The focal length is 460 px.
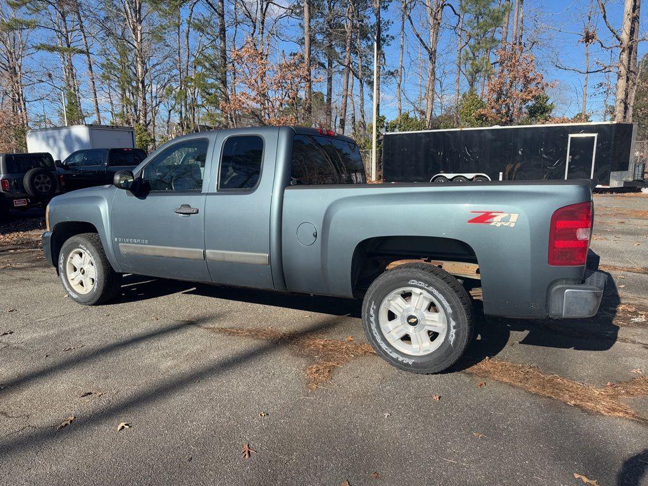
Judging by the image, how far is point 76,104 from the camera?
136 feet

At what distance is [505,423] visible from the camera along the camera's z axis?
9.39 ft

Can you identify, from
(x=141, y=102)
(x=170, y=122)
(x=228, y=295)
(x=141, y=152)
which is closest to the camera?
(x=228, y=295)

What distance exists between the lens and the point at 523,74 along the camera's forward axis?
26219mm

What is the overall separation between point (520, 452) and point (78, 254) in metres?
4.88

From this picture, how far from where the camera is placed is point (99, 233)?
5004 mm

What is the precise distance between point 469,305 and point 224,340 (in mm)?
2197

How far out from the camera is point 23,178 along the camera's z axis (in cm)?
1115

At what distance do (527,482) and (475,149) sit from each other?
750 inches

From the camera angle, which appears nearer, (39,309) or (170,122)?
(39,309)

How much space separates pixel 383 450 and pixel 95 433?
174cm

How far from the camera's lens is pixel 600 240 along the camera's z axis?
903 centimetres

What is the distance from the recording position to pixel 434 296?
3.40 m

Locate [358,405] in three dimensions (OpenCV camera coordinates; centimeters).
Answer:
(23, 109, 310)

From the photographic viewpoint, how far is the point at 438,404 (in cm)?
311

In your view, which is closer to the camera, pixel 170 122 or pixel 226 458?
pixel 226 458

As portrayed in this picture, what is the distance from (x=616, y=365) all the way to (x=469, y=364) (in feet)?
3.75

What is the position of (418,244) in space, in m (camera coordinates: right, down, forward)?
(0.79, 0.01, 3.86)

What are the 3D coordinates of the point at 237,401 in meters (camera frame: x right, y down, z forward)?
(-0.59, 1.09, 3.16)

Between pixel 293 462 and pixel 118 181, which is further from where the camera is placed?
pixel 118 181

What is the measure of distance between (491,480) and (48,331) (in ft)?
13.6

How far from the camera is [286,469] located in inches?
97.3

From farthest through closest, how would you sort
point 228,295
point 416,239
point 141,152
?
point 141,152, point 228,295, point 416,239
